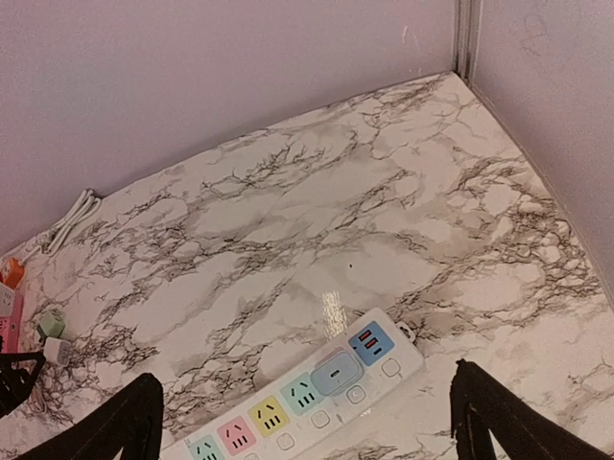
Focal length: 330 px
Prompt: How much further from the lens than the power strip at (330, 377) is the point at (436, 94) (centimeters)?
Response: 22.1 cm

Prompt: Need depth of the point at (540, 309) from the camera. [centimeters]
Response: 29.3 cm

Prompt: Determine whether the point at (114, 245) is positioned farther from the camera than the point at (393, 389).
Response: yes

